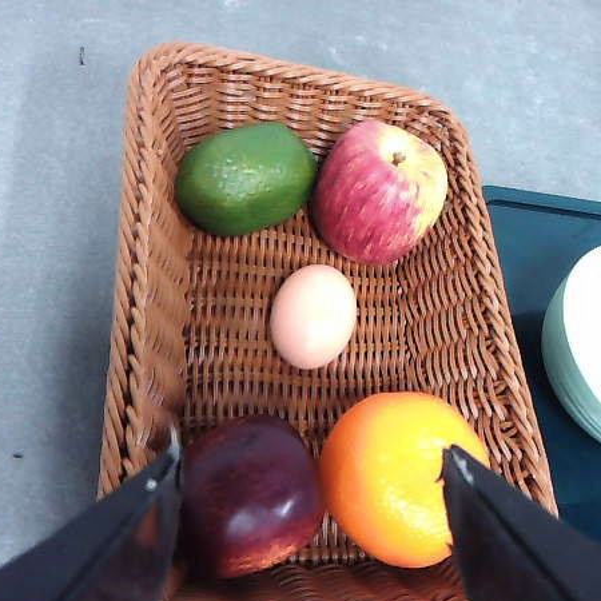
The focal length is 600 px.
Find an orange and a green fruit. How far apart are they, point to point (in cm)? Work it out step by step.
Orange: at (383, 450), depth ≈ 26.1 cm
Green fruit: at (246, 176), depth ≈ 30.7 cm
Offset across the image ≈ 14.4 cm
Depth offset = 30.7 − 26.1 = 4.6 cm
Distance = √(offset across the image² + depth offset²) = √(14.4² + 4.6²) = 15.1 cm
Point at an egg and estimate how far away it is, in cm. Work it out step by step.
Location: (315, 310)
Edges: (313, 265), (313, 367)
Size in the image = 367 − 265 = 102 px
Real size ≈ 5.4 cm
Depth = focal length × real size / size in the image = 600 × 5.4 / 102 = 31.8 cm
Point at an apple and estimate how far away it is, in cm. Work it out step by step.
Location: (379, 192)
Edges: (347, 256), (409, 132)
Size in the image = √((409 − 347)² + (256 − 132)²) = 139 px
Real size ≈ 7.7 cm
Depth = focal length × real size / size in the image = 600 × 7.7 / 139 = 33.2 cm
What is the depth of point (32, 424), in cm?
28.6
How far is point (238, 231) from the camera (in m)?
0.328
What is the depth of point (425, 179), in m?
0.320
